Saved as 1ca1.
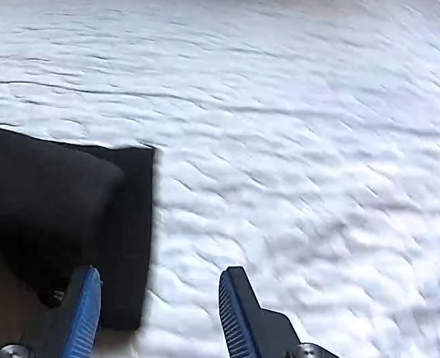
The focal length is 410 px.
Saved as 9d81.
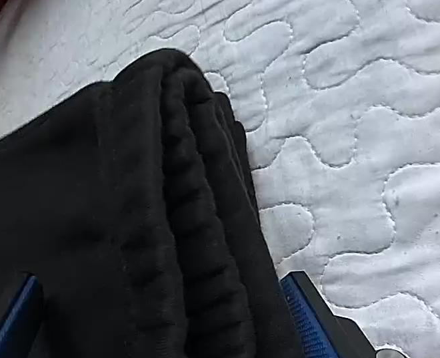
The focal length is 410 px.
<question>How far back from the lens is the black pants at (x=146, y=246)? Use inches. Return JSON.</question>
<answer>{"result_in": 4.0}</answer>
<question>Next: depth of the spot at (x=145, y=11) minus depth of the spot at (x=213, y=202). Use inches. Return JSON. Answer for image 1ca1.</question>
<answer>{"result_in": 4.1}</answer>
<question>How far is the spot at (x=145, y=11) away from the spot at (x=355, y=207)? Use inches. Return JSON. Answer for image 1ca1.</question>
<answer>{"result_in": 8.9}</answer>
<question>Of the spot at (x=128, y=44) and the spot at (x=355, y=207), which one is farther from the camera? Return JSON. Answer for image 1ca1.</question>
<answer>{"result": "spot at (x=128, y=44)"}</answer>
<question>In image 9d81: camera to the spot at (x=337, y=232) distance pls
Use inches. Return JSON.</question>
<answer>{"result_in": 4.4}</answer>
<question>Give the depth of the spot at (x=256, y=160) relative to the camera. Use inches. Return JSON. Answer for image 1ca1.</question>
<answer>{"result_in": 9.1}</answer>
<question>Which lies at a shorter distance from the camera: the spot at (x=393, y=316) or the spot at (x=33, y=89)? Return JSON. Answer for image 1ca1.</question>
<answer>{"result": "spot at (x=393, y=316)"}</answer>
